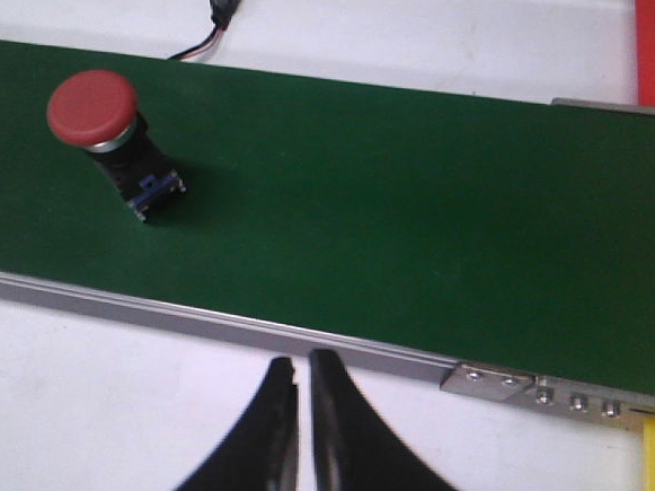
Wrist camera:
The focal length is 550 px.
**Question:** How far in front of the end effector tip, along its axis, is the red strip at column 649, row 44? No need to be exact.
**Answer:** 283 millimeters.

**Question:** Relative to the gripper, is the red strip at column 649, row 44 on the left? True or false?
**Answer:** False.

